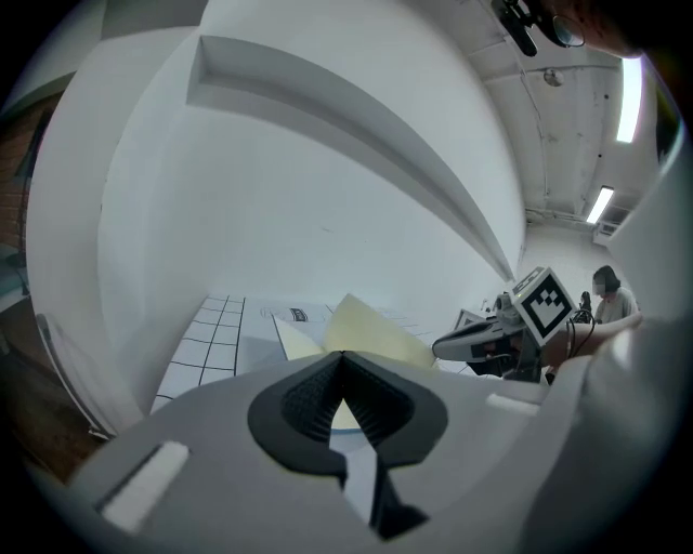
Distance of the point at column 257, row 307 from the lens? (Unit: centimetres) 44.9 cm.
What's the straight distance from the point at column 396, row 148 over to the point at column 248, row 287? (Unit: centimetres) 79.5 cm.
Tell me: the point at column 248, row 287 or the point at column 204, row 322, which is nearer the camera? The point at column 204, row 322.
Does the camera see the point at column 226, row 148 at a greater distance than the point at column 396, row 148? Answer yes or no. No.
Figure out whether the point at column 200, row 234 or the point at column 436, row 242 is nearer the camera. The point at column 200, row 234.
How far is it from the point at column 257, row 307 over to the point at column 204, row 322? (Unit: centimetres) 16.6 cm.
